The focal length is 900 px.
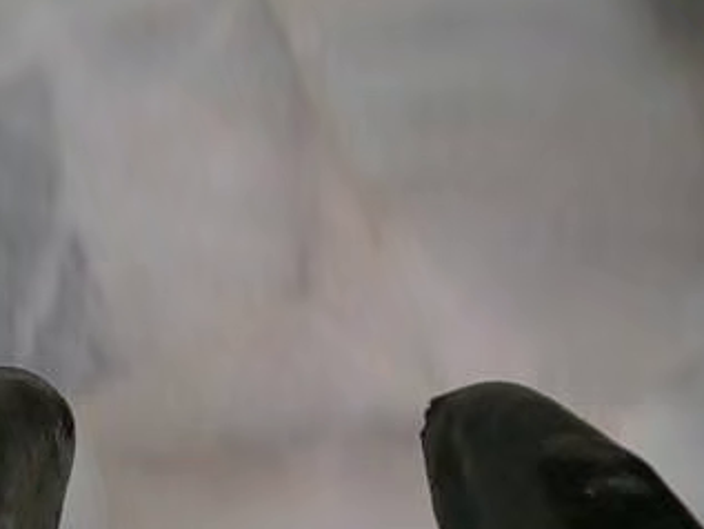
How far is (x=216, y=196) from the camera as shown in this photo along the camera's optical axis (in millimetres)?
672

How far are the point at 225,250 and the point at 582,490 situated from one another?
23.54 inches

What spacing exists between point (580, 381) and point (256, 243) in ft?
0.849

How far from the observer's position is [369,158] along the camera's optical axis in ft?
2.298

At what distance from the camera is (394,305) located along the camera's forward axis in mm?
675

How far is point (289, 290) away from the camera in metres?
0.665

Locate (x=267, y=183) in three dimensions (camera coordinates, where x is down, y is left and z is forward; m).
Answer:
(-0.060, 0.064, 0.681)

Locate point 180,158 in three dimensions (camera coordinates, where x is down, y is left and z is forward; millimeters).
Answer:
(-79, 129, 674)

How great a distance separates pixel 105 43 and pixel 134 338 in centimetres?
23.0

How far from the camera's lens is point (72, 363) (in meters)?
0.628

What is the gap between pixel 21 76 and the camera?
26.31 inches

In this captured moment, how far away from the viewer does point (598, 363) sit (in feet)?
2.261

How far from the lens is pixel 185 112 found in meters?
0.683

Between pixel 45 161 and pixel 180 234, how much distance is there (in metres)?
0.116

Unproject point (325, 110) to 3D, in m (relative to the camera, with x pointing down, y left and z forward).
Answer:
(-0.117, 0.022, 0.704)

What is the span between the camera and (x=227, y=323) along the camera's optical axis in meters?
0.653
